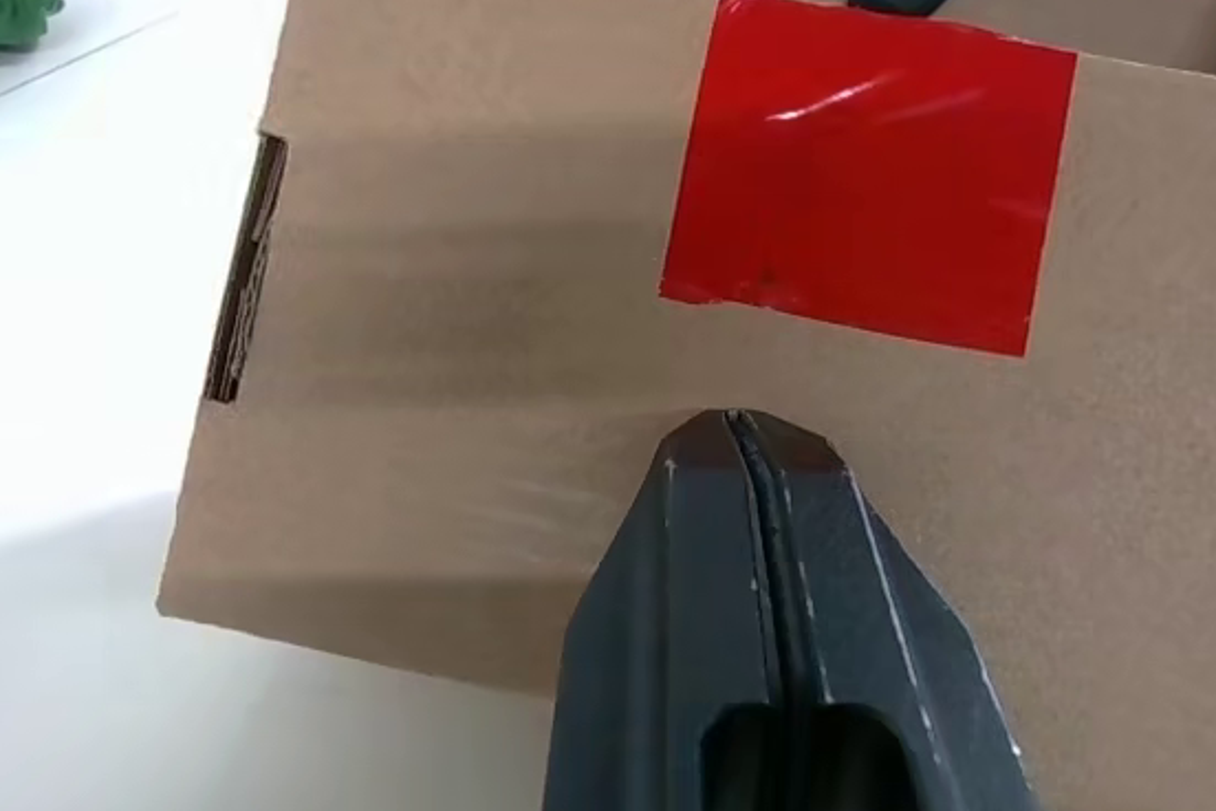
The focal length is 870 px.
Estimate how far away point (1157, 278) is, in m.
0.098
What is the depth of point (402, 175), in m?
0.102
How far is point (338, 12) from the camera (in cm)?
10.2
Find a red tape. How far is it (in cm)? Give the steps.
Location: (869, 201)
Edge pixels: (688, 141), (1051, 201)
Apparent size = √((1051 − 688)² + (201 − 141)²) = 368 px
Actual size ≈ 4.2 cm
Depth = focal length × actual size / apparent size = 870 × 4.2 / 368 = 9.9 cm
